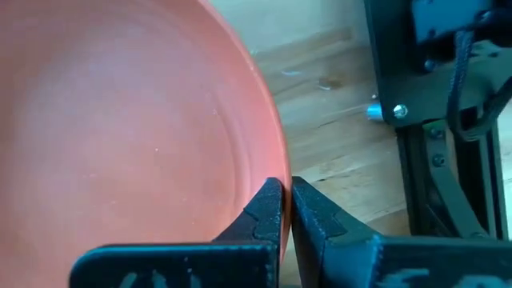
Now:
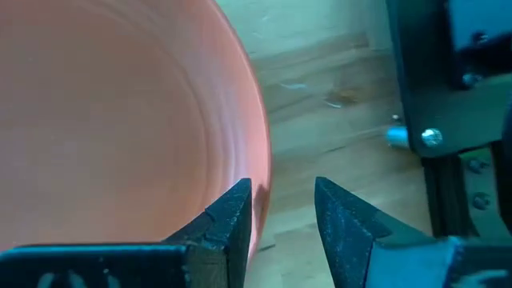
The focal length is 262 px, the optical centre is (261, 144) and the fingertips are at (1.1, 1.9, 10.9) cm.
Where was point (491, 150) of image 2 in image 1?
[447, 120]
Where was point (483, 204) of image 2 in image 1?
[440, 163]
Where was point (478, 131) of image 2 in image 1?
[436, 106]
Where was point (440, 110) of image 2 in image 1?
[407, 90]
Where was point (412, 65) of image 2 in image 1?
[384, 54]
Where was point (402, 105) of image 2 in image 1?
[377, 86]
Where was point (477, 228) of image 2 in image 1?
[435, 182]
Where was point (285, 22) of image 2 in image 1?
[283, 20]
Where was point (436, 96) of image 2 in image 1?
[403, 79]
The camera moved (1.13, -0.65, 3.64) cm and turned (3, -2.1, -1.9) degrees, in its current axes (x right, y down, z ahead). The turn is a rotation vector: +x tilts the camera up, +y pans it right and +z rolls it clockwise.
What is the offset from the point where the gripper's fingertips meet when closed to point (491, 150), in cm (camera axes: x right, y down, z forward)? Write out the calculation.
Match in image 1: (447, 120)
Lens distortion: small
With the camera's turn undone = (447, 120) rotated by (-3, 2.1, 1.9) degrees = (462, 140)
Disparity in x = 462 - 491 = -29 px
Pixels from centre = 462 - 261 = 201 px
Depth = (focal length * move right - pixels from centre * move ahead) / disparity = (262 * 1.13 - 201 * 3.64) / (-29) = (296.06 - 731.64) / (-29) = -435.58 / (-29) = 15.0 cm
Right of the camera ≈ 13.4 cm
Down from the camera ≈ 0.3 cm
Offset = (right, down, depth) - fingertips = (13.4, 0.3, 15.0) - (1.1, 1.9, 10.9) = (12.3, -1.6, 4.1) cm
Would closing now pinch that exact spot? no
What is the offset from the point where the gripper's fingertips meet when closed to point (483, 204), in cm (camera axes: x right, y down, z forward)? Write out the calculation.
Match in image 1: (440, 163)
Lens distortion: small
With the camera's turn undone = (440, 163) rotated by (-3, 2.1, 1.9) degrees = (455, 184)
Disparity in x = 455 - 483 = -28 px
Pixels from centre = 455 - 261 = 194 px
Depth = (focal length * move right - pixels from centre * move ahead) / disparity = (262 * 1.13 - 194 * 3.64) / (-28) = (296.06 - 706.16) / (-28) = -410.1 / (-28) = 14.6 cm
Right of the camera ≈ 12.6 cm
Down from the camera ≈ 3.4 cm
Offset = (right, down, depth) - fingertips = (12.6, 3.4, 14.6) - (1.1, 1.9, 10.9) = (11.5, 1.5, 3.7) cm
Would closing now pinch that exact spot? no
